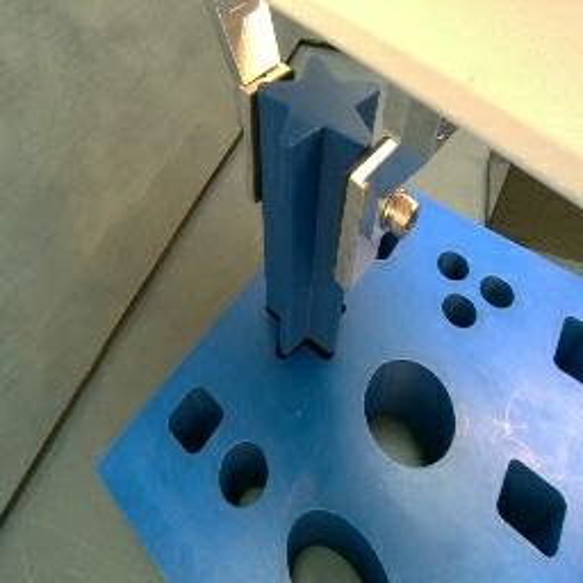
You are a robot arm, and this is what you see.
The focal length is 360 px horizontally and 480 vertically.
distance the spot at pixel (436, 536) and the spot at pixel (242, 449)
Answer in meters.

Roughly 0.090 m.

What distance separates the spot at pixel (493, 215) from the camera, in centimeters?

Close to 28.6 cm.

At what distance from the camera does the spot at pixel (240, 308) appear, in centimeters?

21.1 cm, roughly.

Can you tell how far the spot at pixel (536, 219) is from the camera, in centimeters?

About 27.3 cm.

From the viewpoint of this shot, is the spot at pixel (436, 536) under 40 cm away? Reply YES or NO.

YES

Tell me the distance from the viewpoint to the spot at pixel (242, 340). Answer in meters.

It's 0.199 m away.

